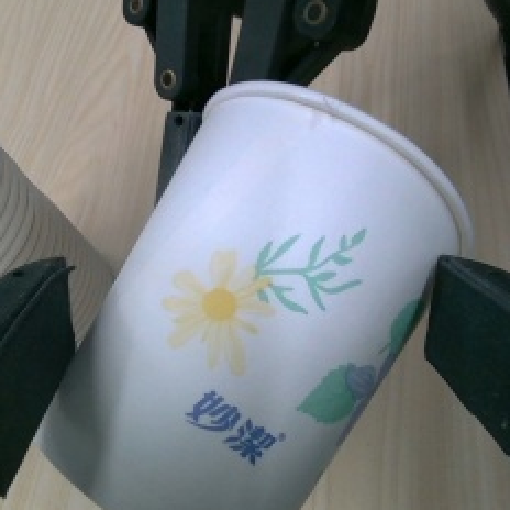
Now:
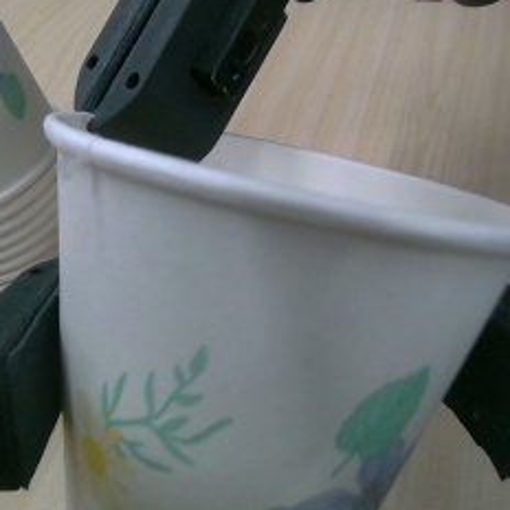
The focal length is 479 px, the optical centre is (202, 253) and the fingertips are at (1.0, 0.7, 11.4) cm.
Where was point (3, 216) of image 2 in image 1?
out of view
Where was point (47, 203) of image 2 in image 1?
[8, 226]
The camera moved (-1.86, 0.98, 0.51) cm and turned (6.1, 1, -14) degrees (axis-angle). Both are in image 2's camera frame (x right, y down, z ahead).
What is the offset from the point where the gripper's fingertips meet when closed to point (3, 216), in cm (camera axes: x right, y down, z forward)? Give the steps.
Same point in image 1: out of view, so can't triangulate
Depth by eye ~ 15.6 cm
Right of the camera = (x - centre x) * depth / focal length = (3 - 202) * 15.6 / 479 = -6.5 cm
Down from the camera = (y - centre y) * depth / focal length = (216 - 253) * 15.6 / 479 = -1.2 cm
Offset = (right, down, depth) - fingertips = (-6.5, -1.2, 15.6) - (1.0, 0.7, 11.4) = (-7.5, -1.9, 4.2) cm
Would the fingertips close on that exact spot? no
